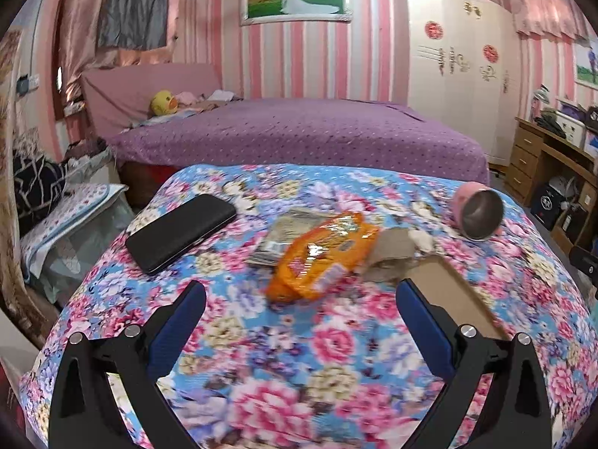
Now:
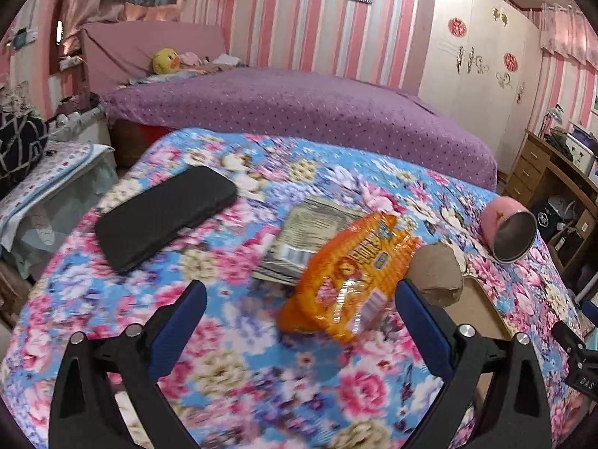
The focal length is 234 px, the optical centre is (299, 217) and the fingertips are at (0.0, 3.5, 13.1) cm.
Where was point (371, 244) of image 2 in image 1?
[339, 235]
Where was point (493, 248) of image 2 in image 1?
[463, 229]
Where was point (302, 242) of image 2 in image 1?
[284, 238]
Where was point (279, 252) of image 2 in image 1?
[266, 246]
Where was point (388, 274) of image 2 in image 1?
[351, 254]
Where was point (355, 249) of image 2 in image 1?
[324, 239]
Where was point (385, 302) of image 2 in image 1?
[345, 272]
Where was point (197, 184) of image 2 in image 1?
[203, 207]
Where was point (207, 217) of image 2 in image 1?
[214, 230]
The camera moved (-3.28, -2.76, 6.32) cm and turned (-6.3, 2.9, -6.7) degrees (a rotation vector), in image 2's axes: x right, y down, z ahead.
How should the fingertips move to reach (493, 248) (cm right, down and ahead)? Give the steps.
Same point in image 1: (463, 229)
Lens distortion: too large to triangulate
Depth by eye ~ 21.6 cm
Right of the camera ~ 24.4 cm
Down from the camera ~ 3.9 cm
From the fingertips = (right, down, depth) - fingertips = (24.4, 3.9, 21.6) - (0.0, 3.5, 13.1) = (24.4, 0.4, 8.5) cm
Between the fingers? no
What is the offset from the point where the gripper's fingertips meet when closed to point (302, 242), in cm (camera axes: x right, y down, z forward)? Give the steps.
Same point in image 1: (284, 238)
Lens distortion: small
Corrected for the turn = (284, 238) rotated by (6.3, -2.9, 6.7) degrees = (271, 210)
Shift in y = 210 - 242 = -32 px
Pixels from centre = 210 - 217 = -7 px
Depth = (focal length * move down - pixels from centre * move ahead) / shift = (234 * (-2.76) - (-7) * 6.32) / (-32) = (-645.84 - (-44.24)) / (-32) = -601.6 / (-32) = 18.8 cm
Right of the camera = (x - centre x) * depth / focal length = (302 - 299) * 18.8 / 234 = 0.2 cm
Down from the camera = (y - centre y) * depth / focal length = (242 - 217) * 18.8 / 234 = 2.0 cm
From the fingertips = (right, down, depth) - fingertips = (0.2, 2.0, 18.8) - (0.0, 3.5, 13.1) = (0.2, -1.5, 5.7) cm
Between the fingers? no
